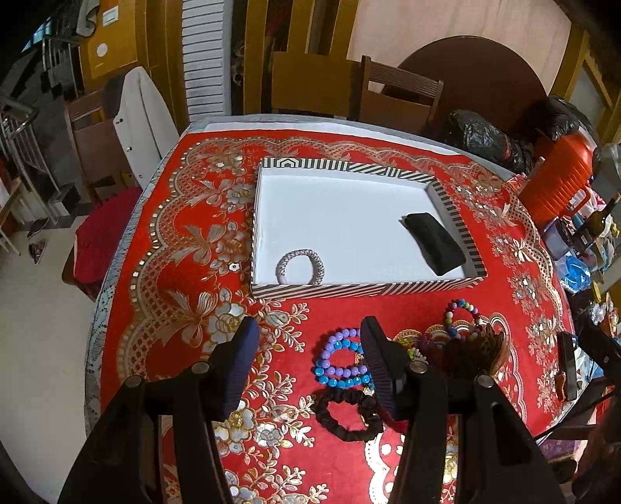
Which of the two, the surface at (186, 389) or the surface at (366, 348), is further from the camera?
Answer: the surface at (366, 348)
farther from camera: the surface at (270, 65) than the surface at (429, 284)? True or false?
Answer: true
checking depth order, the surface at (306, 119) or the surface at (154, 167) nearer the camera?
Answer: the surface at (306, 119)
